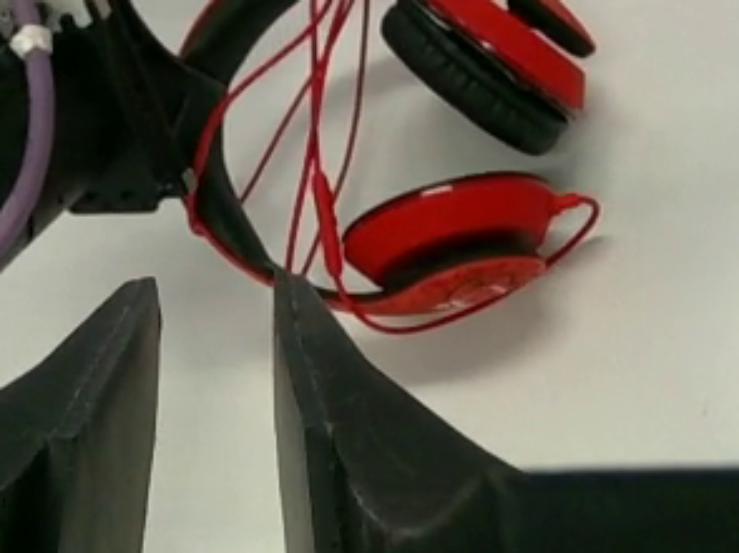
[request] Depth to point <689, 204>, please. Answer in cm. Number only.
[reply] 40.1
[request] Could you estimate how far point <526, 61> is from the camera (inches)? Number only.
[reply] 14.7
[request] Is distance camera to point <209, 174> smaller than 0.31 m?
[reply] no
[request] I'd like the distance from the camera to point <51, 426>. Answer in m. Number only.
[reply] 0.089
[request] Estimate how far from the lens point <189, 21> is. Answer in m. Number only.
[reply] 0.603
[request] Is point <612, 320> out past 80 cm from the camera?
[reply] no
